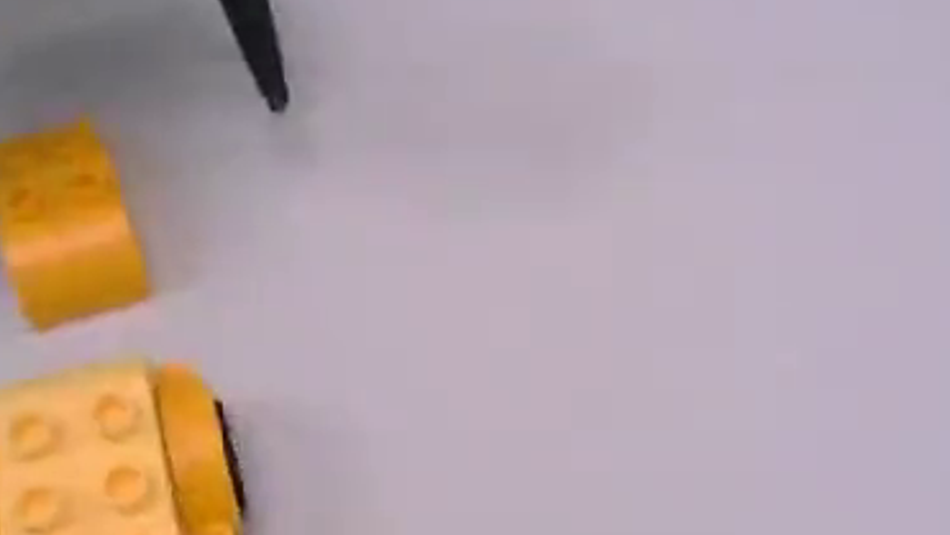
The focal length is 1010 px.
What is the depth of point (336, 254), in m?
0.28
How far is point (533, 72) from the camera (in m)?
0.32
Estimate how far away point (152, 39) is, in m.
0.32
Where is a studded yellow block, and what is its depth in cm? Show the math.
Location: (75, 262)
Endpoints: (1, 241), (121, 206)
Span in pixels = √((121 − 1)² + (241 − 206)²) = 125 px
Physical span ≈ 3.0 cm
Depth = focal length × physical span / span in pixels = 1010 × 3.0 / 125 = 24.2 cm
